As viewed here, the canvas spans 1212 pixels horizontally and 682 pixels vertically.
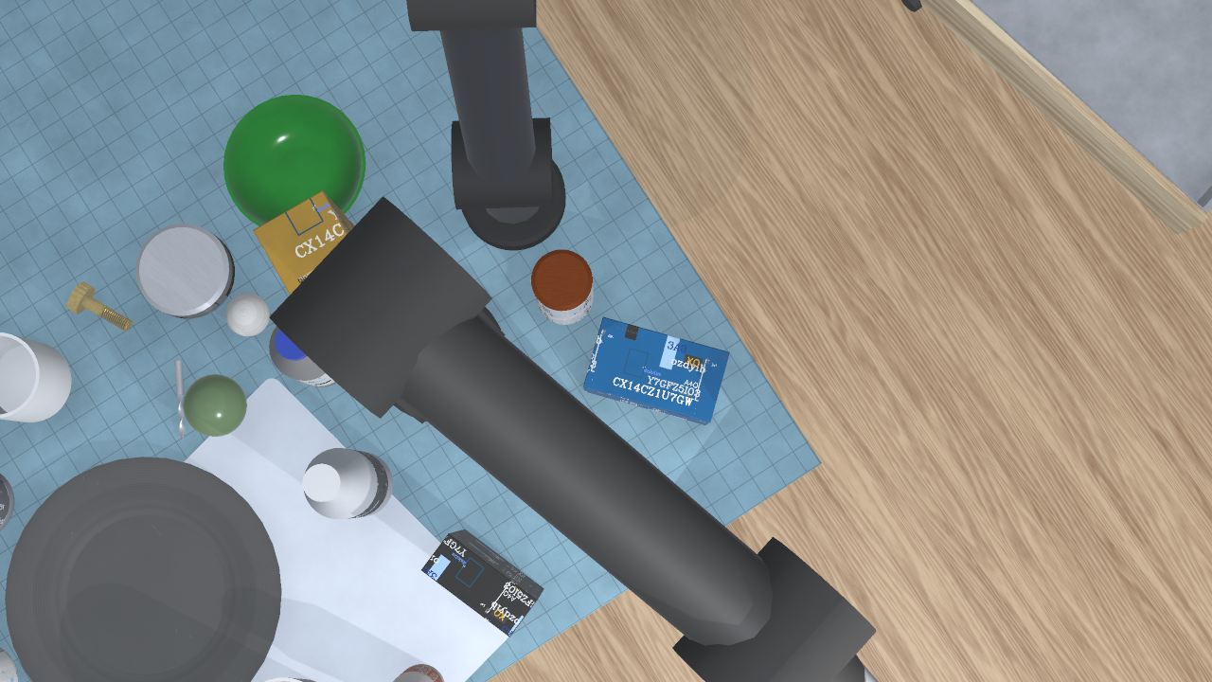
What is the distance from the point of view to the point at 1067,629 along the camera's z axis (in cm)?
229.6

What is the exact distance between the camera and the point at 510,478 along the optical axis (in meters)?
1.122

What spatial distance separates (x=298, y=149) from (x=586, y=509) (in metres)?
0.675

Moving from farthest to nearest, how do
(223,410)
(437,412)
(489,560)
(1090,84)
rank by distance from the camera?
(1090,84) → (223,410) → (489,560) → (437,412)

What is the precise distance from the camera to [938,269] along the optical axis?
2336mm

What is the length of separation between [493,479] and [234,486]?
238 millimetres

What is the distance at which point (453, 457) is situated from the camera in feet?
5.414

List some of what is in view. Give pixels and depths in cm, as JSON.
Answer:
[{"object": "bolt", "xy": [87, 301], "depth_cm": 164.1}]

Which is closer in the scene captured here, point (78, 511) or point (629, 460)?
point (629, 460)

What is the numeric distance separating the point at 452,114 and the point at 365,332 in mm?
652

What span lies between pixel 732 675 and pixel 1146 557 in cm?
130.3

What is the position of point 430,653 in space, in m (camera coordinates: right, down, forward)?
(-0.160, 0.285, 1.633)

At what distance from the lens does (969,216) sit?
234.2 centimetres

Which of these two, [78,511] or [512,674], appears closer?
[78,511]

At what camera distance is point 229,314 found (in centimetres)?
162.6

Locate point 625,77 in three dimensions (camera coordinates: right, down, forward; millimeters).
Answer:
(26, -347, 2357)

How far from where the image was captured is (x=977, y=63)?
2.359 meters

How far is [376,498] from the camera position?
1546 millimetres
